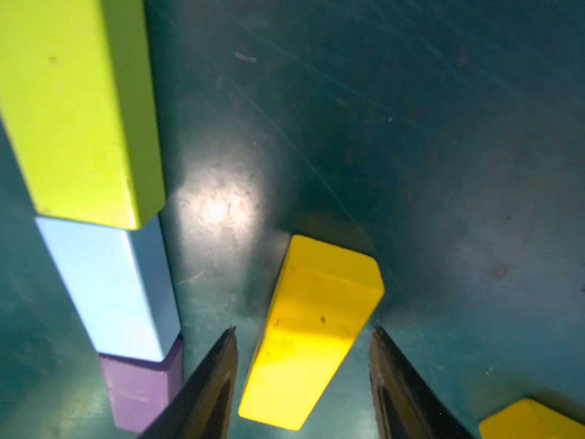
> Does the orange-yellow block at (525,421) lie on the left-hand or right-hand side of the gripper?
Right.
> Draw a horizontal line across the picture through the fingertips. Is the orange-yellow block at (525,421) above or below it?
Below.
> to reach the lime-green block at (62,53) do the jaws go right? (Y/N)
N.
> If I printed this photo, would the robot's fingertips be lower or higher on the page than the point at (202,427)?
Higher.
